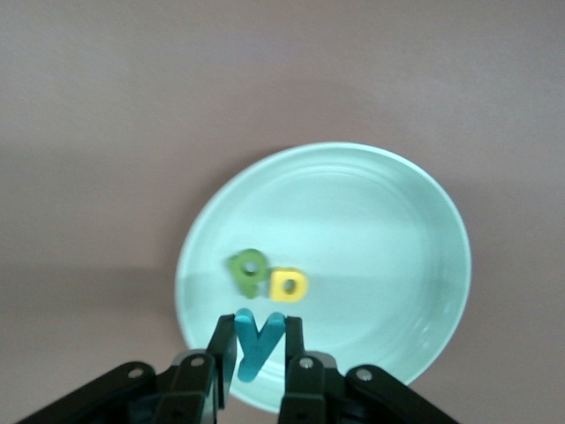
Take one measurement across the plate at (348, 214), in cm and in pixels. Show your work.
Real size ≈ 19.2 cm
Edges: (190, 230), (470, 279)
Size in the image = √((470 - 190)² + (279 - 230)²) = 284 px
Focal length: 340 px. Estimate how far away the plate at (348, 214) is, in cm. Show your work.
Depth = focal length × real size / size in the image = 340 × 19.2 / 284 = 23.0 cm
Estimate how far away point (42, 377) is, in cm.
24.6
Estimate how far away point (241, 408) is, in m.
0.274
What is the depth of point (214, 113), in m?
0.215
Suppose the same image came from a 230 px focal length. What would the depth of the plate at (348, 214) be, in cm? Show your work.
Depth = focal length × real size / size in the image = 230 × 19.2 / 284 = 15.5 cm
